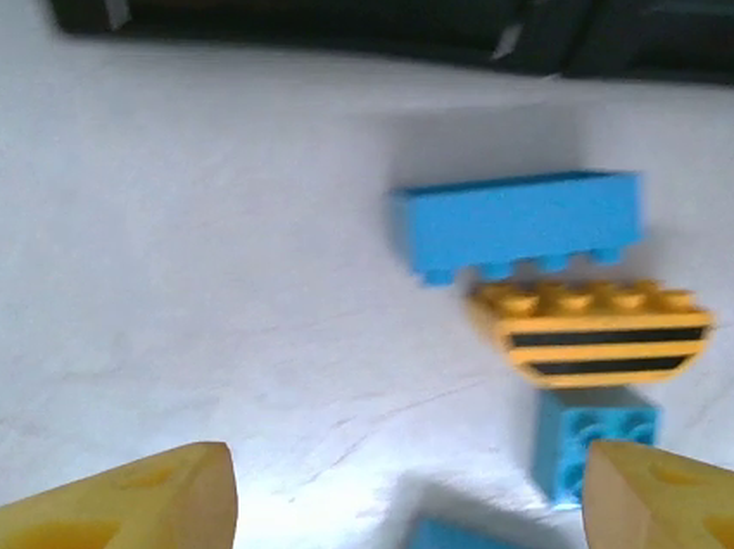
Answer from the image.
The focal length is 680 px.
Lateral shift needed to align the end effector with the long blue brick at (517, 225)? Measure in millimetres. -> 29 to the right
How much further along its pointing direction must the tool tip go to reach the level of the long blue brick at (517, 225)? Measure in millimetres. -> 89
